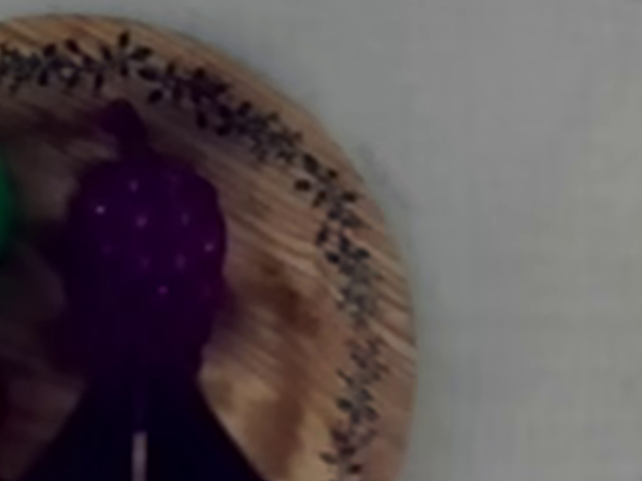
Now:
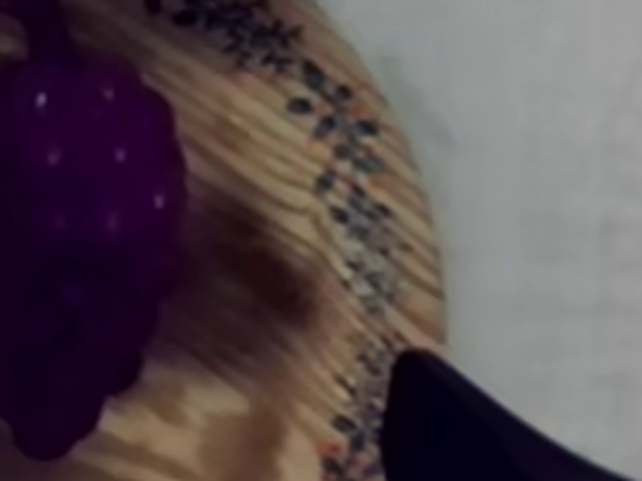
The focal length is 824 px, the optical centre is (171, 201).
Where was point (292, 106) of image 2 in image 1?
[297, 185]
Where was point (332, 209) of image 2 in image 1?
[328, 254]
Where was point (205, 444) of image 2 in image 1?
[248, 423]
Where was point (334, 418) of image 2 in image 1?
[338, 401]
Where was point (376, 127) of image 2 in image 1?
[355, 196]
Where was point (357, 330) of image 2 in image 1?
[350, 337]
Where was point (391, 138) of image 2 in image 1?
[365, 203]
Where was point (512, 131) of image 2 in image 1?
[459, 194]
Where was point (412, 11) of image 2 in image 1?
[382, 114]
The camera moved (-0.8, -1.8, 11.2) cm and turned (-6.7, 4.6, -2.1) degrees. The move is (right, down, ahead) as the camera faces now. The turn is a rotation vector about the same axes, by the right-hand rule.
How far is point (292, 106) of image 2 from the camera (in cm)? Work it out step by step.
Same point in image 1: (297, 185)
Lens distortion: small
With the camera's turn undone = (297, 185) rotated by (6.7, -4.6, 2.1) degrees = (233, 92)
Shift in x = 233 - 292 = -59 px
Pixels from centre = 233 - 171 = 62 px
Depth = (focal length × move right - pixels from centre × move ahead) / shift = (824 × (-0.8) - 62 × 11.2) / (-59) = (-659.2 - 694.4) / (-59) = -1353.6 / (-59) = 22.9 cm
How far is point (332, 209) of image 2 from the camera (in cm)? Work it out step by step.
Same point in image 1: (328, 254)
Lens distortion: small
With the camera's turn undone = (328, 254) rotated by (6.7, -4.6, 2.1) degrees = (260, 162)
Shift in x = 260 - 332 = -72 px
Pixels from centre = 260 - 171 = 89 px
Depth = (focal length × move right - pixels from centre × move ahead) / shift = (824 × (-0.8) - 89 × 11.2) / (-72) = (-659.2 - 996.8) / (-72) = -1656 / (-72) = 23.0 cm
